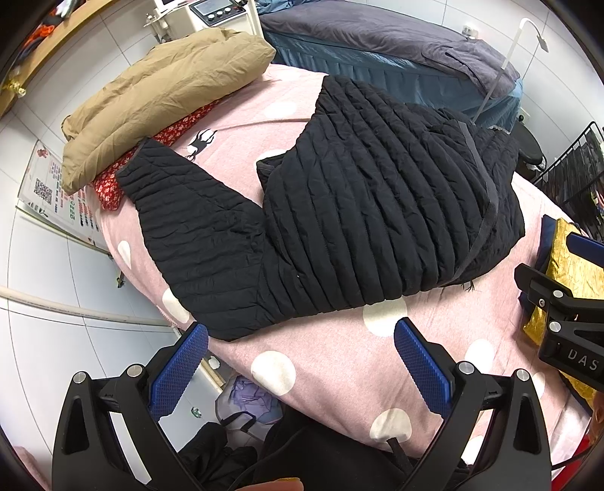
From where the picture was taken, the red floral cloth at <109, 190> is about 14.5 in away.
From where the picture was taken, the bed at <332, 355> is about 11.6 in away.
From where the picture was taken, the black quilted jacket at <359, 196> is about 9.3 in away.
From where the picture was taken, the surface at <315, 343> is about 11.9 in away.
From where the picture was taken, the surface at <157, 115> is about 13.6 in away.
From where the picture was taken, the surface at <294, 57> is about 42.1 in away.
